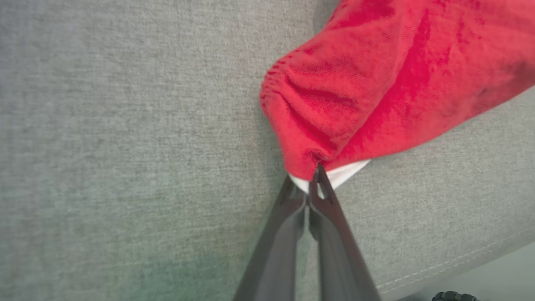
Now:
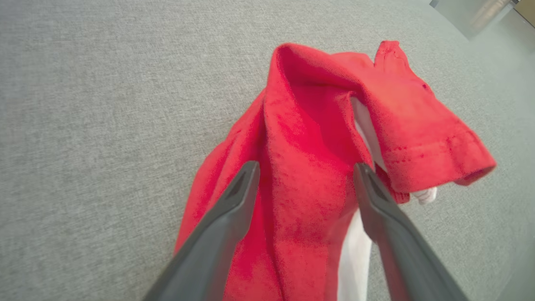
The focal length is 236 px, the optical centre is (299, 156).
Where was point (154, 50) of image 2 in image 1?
out of view
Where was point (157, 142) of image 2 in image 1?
out of view
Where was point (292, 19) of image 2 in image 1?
out of view
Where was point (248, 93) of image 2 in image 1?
out of view
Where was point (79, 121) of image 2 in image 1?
out of view
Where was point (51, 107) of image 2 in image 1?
out of view
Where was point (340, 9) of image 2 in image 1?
out of view
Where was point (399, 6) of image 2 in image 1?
out of view
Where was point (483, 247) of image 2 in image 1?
out of view
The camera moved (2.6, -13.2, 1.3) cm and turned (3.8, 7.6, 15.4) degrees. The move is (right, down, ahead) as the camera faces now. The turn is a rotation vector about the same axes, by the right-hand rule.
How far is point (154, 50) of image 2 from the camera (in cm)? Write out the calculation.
Match in image 1: out of view, so can't triangulate
Estimated depth ≈ 17.0 cm
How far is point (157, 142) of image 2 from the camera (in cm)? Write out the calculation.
Match in image 1: out of view, so can't triangulate
Estimated depth ≈ 13.9 cm
